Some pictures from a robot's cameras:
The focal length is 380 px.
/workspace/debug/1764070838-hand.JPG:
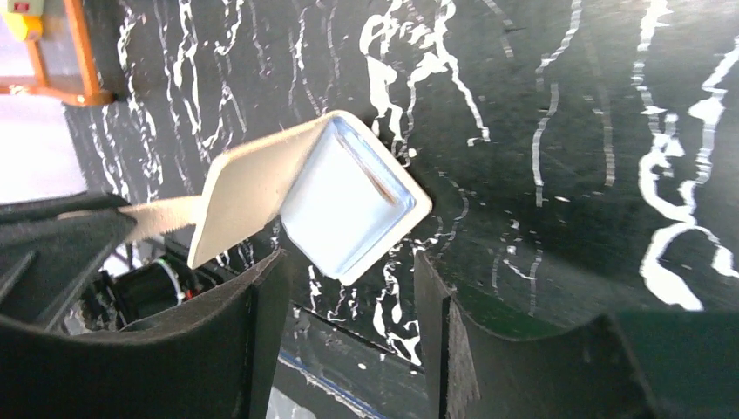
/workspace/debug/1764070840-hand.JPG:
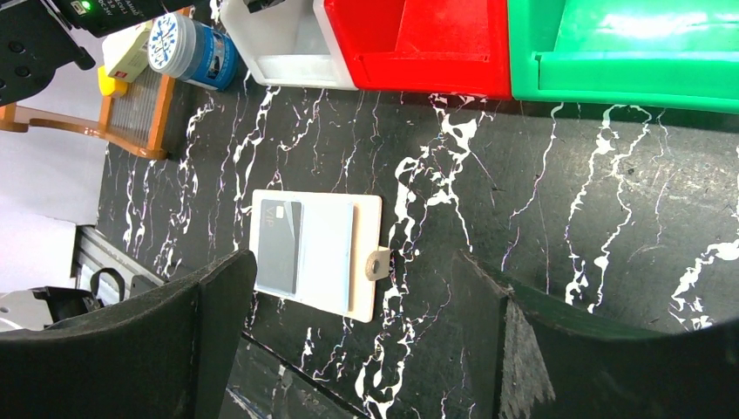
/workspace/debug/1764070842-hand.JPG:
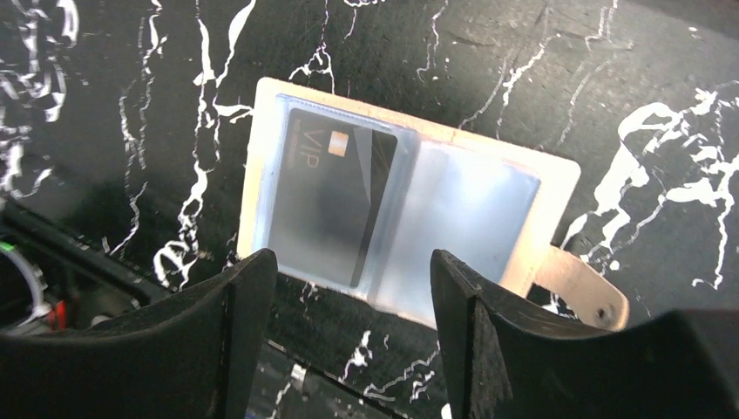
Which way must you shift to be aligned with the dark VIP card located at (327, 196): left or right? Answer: Left
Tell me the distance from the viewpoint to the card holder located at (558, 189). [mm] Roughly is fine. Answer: 173 mm
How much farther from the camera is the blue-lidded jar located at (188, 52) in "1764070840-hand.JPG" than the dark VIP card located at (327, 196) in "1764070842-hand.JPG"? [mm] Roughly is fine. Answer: 188 mm
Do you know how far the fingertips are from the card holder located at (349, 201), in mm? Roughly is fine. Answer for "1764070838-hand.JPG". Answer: 86 mm
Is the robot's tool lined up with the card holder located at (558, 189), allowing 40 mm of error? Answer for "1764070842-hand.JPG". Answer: No
